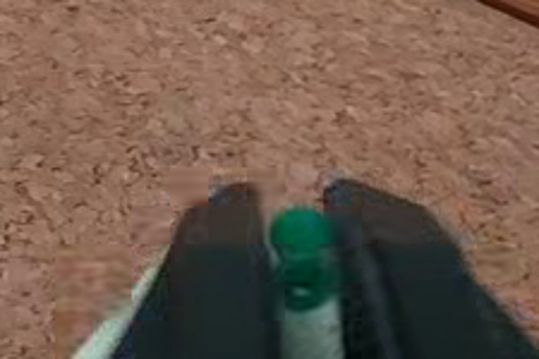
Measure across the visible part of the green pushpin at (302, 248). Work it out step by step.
Real size ≈ 1.1 cm
Opposite edges: (295, 206), (313, 307)
Size in pixels = √((313 - 295)² + (307 - 206)²) = 103 px
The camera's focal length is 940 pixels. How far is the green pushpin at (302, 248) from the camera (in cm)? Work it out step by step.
Distance from the camera = focal length · real size / size in pixels = 940 · 1.1 / 103 = 10.0 cm
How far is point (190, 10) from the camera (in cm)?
13.8
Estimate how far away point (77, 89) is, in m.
0.129
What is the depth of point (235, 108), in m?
0.127
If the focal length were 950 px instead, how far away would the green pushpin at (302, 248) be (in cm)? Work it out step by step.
Distance from the camera = focal length · real size / size in pixels = 950 · 1.1 / 103 = 10.1 cm
